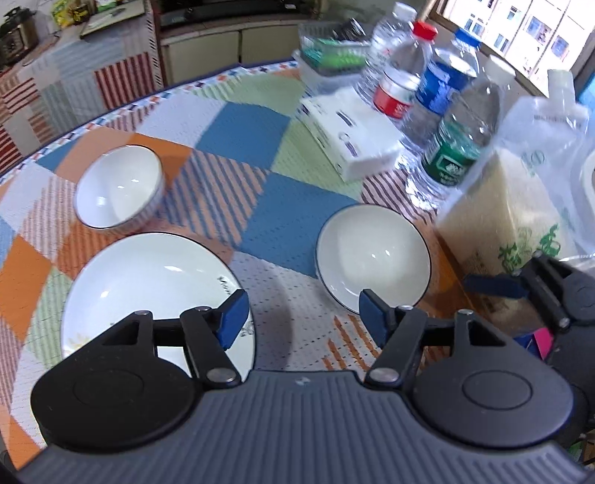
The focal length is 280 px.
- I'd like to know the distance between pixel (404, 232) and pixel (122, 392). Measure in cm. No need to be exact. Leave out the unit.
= 29
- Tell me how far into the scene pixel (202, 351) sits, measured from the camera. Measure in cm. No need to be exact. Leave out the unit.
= 7
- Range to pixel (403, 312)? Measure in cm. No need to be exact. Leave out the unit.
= 10
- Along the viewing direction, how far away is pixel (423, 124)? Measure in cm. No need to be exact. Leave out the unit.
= 32
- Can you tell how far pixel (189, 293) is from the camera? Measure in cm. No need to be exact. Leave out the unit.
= 25
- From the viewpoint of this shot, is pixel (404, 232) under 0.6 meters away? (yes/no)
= yes
